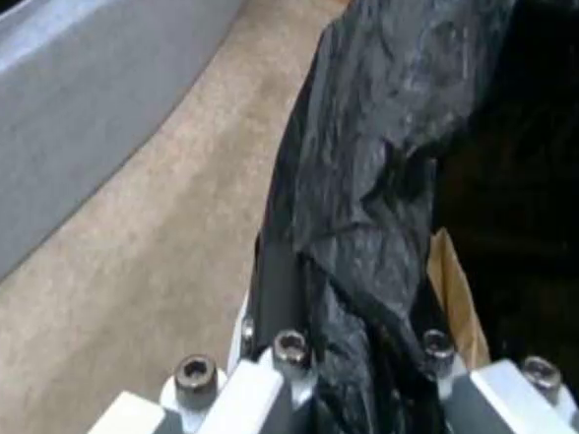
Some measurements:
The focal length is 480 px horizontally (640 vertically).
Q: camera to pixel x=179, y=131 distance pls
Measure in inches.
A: 25.5 inches
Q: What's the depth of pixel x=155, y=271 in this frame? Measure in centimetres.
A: 53.8 centimetres
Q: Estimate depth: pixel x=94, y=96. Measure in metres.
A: 0.518 metres
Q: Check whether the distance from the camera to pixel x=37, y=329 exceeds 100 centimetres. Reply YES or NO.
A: NO
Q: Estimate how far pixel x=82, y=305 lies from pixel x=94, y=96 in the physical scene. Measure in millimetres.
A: 168 millimetres
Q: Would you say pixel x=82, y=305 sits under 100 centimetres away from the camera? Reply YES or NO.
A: YES
